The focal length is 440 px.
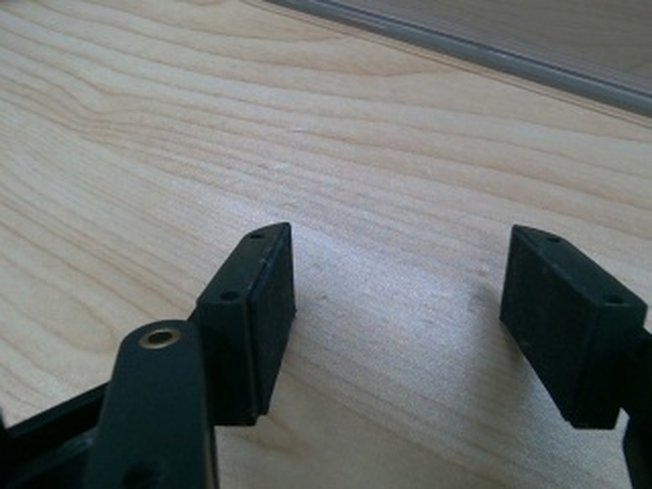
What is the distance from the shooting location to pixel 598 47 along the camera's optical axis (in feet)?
0.488

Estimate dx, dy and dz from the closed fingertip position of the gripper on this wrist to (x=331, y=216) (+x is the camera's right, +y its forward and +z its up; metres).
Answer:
(-0.017, 0.013, 0.014)

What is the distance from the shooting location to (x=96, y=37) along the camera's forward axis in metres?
0.169

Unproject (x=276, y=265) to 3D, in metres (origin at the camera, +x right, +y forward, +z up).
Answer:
(-0.009, 0.082, -0.004)

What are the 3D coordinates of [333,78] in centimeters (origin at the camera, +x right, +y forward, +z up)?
(0.3, 15.1, 5.6)

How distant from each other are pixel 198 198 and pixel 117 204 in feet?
0.075

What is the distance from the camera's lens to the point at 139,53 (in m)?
0.163

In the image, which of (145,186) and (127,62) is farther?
(127,62)

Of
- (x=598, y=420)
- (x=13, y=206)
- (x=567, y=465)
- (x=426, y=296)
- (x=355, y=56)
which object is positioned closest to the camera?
(x=598, y=420)

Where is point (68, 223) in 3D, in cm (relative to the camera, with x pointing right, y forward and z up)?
(-7.1, 12.9, 0.6)

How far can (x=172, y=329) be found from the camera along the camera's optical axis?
6.7 centimetres

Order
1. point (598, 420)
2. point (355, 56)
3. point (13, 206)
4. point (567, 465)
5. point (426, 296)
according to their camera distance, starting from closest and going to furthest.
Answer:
point (598, 420) < point (567, 465) < point (426, 296) < point (13, 206) < point (355, 56)

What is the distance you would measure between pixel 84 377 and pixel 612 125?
0.538 ft

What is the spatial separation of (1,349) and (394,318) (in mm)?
94

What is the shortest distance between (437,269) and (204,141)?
81mm

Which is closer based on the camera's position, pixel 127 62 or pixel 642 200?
pixel 642 200

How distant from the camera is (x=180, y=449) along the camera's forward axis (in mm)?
47

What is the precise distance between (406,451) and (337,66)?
12.2cm

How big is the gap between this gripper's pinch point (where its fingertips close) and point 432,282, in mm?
10

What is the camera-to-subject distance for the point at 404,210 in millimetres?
123

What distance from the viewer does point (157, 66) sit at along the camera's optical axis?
6.26 inches

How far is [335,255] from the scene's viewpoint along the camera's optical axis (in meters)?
0.118

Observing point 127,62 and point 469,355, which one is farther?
point 127,62

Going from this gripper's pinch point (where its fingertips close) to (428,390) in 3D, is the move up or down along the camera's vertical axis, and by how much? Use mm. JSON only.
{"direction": "down", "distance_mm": 27}

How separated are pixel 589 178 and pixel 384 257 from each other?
6.7cm

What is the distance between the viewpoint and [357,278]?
114 mm

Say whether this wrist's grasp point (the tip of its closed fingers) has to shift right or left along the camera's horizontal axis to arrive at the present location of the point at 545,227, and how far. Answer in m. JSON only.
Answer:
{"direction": "right", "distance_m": 0.042}
